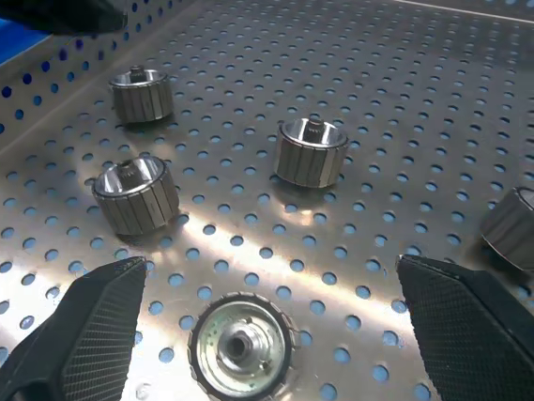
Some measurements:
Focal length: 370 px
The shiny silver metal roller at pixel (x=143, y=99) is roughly 4 centimeters across.
